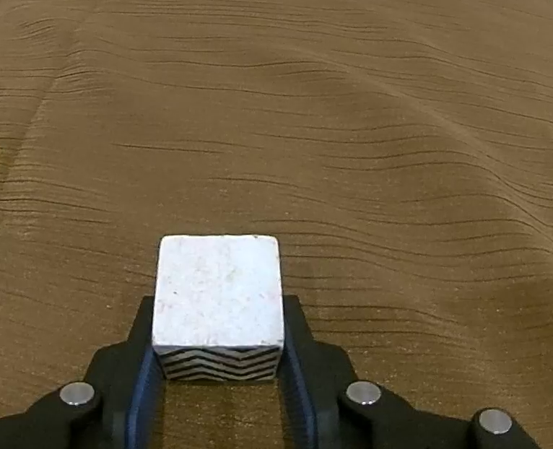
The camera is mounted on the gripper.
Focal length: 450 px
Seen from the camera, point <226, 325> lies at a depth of 96 mm.
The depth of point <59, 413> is 67 mm.
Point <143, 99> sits 191 mm from the camera.
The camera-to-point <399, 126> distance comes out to 183 mm.
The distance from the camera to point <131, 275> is 138 mm.
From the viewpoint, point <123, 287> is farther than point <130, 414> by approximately 64 mm.
